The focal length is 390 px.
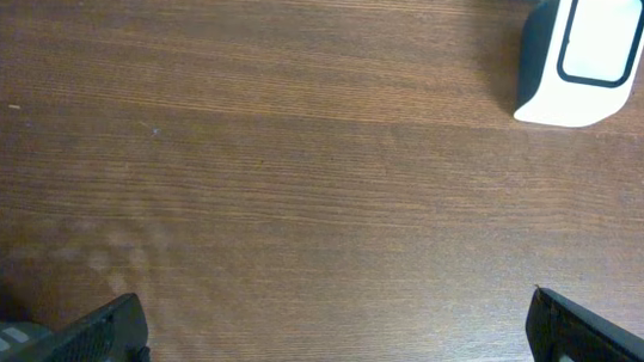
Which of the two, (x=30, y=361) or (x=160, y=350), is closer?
(x=30, y=361)

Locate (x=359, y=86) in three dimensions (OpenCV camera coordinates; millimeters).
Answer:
(39, -97, 399)

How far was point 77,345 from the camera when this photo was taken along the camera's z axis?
0.240 feet

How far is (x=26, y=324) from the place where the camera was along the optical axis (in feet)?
1.13

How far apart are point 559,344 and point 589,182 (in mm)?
410

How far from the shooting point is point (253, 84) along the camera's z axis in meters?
0.39

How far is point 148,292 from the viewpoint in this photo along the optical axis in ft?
1.20

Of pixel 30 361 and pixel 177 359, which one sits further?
pixel 177 359

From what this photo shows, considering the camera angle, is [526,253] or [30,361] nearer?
[30,361]

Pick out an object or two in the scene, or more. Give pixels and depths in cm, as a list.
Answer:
- barcode scanner [583,49]: 34.0 cm

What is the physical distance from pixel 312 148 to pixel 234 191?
0.285 feet

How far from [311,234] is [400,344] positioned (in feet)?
0.46

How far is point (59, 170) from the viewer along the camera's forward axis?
1.215 ft

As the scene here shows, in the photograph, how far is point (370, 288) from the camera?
0.38m

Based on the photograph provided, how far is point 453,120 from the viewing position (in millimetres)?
403

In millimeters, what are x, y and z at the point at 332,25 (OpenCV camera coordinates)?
(12, -162, 402)

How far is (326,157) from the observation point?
1.279ft

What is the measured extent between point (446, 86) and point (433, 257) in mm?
180
